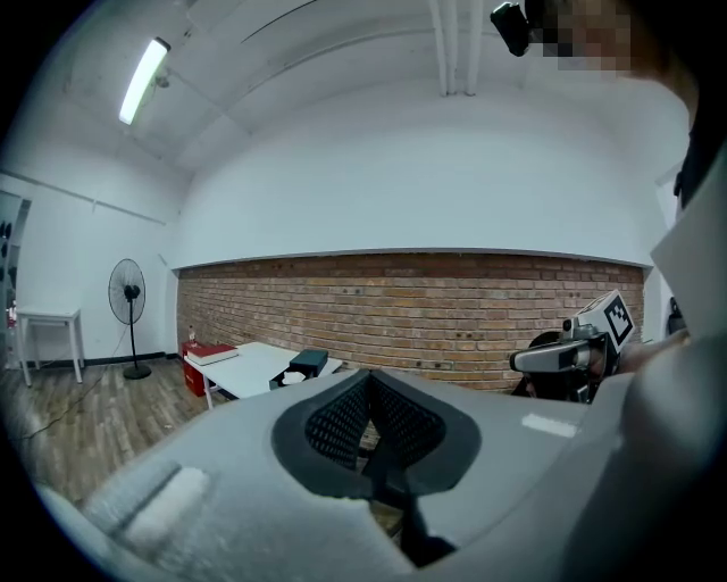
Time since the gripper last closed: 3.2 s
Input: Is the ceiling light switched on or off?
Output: Switched on
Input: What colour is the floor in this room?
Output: The floor is a greyish brown.
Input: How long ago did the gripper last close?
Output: The gripper last closed 3.2 seconds ago.
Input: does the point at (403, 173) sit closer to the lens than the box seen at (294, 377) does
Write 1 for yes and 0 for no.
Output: 0
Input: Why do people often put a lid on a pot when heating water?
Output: A lid keeps the heat in, so the water boils faster.
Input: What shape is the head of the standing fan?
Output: Round
